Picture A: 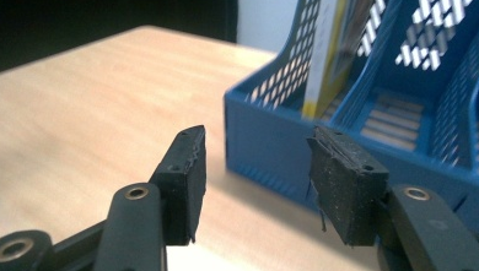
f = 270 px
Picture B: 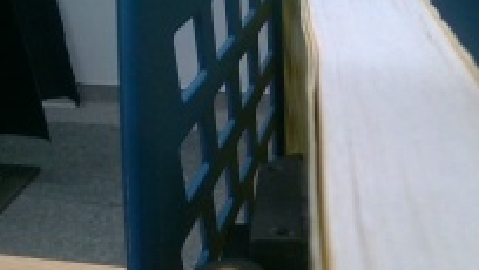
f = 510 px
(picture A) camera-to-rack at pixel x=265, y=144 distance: 21.8 cm
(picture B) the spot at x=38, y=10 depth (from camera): 178.1 cm
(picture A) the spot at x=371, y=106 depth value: 36.3 cm
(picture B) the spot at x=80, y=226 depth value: 139.5 cm
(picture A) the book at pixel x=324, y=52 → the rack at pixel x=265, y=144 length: 11.2 cm
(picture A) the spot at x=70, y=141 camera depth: 30.4 cm
